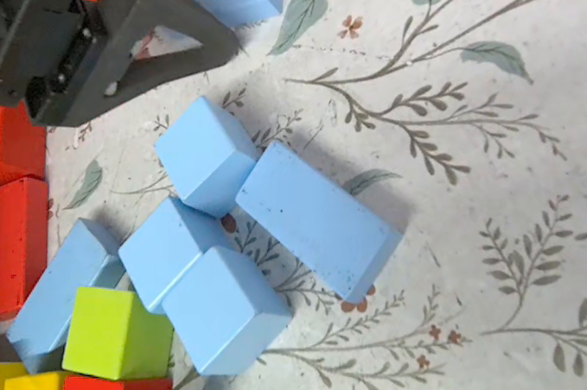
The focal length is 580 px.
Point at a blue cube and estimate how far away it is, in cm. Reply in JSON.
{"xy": [205, 149], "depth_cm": 22.7}
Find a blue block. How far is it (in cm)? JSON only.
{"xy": [291, 199], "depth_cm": 22.0}
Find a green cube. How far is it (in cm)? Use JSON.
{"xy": [118, 343], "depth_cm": 21.9}
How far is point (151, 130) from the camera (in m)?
0.283
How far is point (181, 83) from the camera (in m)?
0.284
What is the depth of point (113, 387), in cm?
21.4
